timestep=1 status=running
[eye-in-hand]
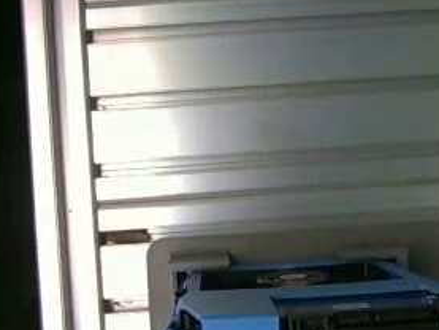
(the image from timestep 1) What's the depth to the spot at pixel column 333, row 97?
Around 37.3 centimeters.
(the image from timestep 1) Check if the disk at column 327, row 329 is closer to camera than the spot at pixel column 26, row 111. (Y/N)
Y
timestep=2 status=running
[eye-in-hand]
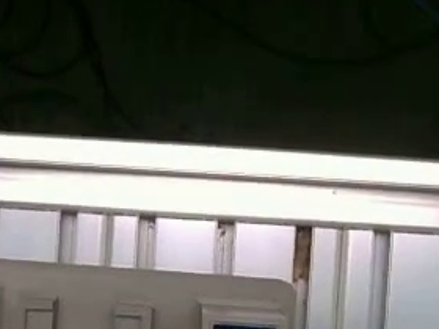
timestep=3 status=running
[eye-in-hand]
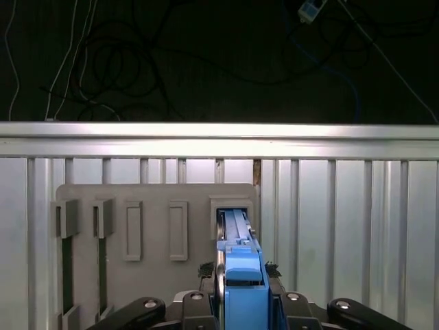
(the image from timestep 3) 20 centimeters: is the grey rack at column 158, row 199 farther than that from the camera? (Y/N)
Y
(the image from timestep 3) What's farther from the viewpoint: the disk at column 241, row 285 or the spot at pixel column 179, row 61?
The spot at pixel column 179, row 61 is further.
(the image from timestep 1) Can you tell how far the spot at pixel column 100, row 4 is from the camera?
I'd say 37.6 centimeters.
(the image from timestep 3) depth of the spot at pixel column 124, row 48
110.7 centimeters from the camera.
